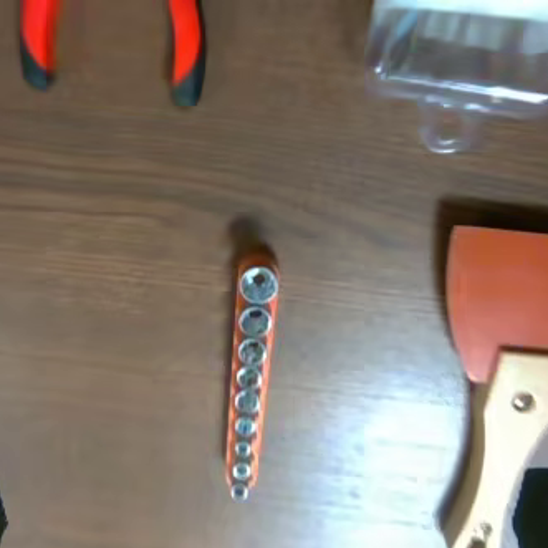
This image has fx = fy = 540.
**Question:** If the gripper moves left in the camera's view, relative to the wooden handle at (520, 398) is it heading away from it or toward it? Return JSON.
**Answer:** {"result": "away from it"}

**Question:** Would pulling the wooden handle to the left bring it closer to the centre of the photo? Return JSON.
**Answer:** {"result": "yes"}

